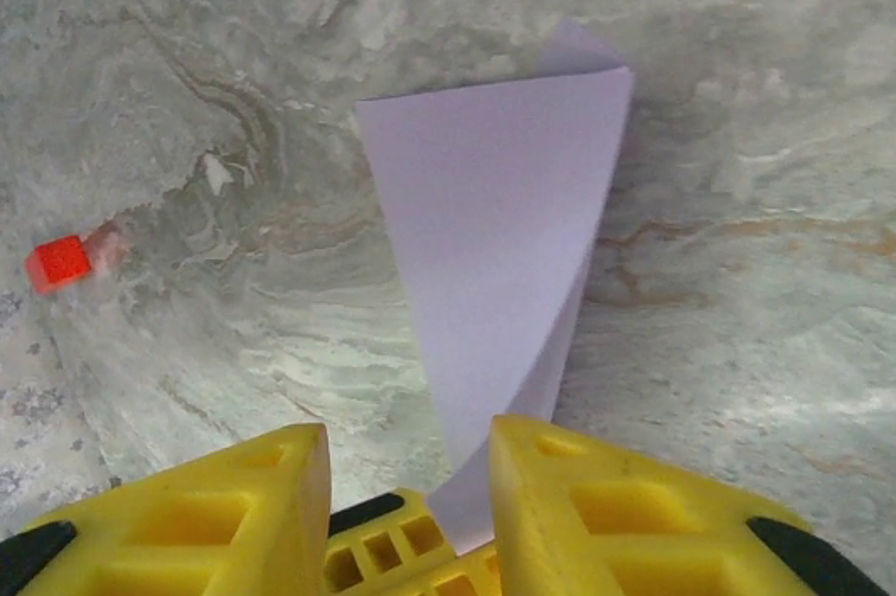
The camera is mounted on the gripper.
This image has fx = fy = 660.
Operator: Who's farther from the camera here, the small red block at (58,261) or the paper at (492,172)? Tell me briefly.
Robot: It would be the small red block.
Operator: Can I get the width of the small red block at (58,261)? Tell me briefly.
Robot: Somewhere near 3.3 cm.
